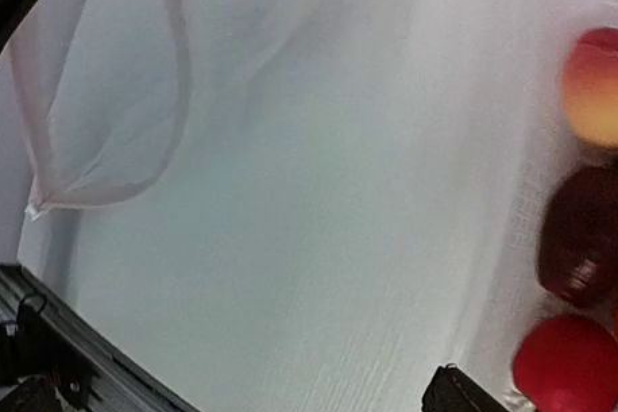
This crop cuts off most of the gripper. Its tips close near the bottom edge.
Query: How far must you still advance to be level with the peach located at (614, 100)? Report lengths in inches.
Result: 5.5in in the pointing direction.
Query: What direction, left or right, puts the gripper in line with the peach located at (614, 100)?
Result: The answer is right.
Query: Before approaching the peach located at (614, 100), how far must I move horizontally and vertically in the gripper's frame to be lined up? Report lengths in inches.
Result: Shift 8.5in to the right and 1.3in up.
